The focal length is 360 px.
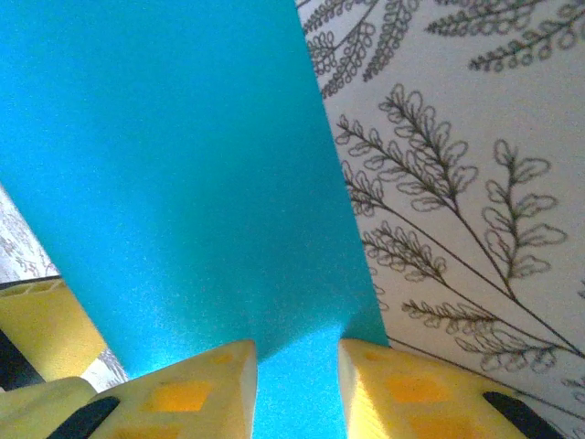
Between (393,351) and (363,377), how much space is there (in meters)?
0.013

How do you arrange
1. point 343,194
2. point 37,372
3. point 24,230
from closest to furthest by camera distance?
point 343,194
point 37,372
point 24,230

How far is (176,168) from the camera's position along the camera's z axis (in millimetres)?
85

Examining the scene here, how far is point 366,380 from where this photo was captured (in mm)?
68

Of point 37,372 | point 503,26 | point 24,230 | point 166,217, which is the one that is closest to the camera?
point 503,26

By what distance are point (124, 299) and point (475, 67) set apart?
4.32 inches

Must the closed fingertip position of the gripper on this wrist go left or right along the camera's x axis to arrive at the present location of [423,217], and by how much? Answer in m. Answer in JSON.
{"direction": "right", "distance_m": 0.022}

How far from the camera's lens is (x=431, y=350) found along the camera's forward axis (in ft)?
0.245

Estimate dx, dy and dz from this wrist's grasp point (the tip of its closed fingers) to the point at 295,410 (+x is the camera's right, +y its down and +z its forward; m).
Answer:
(-0.001, 0.022, 0.014)

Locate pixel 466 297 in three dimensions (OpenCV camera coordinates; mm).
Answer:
(31, 14, 65)

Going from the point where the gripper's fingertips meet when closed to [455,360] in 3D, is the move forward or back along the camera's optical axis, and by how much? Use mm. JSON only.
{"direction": "back", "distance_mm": 21}

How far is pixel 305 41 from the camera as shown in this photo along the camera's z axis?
0.204 feet

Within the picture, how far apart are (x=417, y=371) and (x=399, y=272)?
0.020 metres

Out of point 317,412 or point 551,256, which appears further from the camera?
point 317,412

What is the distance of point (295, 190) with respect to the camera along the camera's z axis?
0.248 ft

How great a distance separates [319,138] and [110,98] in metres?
0.052

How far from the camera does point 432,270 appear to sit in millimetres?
66

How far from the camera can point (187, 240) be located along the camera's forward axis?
3.66 inches

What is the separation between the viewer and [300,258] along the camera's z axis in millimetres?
83

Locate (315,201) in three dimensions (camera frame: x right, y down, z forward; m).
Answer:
(0.004, -0.004, 0.075)

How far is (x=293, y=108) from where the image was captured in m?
0.068

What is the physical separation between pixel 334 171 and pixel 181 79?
0.038m

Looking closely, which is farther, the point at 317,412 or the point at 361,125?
the point at 317,412

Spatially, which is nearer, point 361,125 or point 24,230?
point 361,125

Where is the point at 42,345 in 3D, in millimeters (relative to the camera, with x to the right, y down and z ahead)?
(-117, 58, 163)

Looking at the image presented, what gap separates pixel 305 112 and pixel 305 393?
79 millimetres

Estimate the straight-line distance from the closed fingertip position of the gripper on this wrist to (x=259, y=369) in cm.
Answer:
1.9
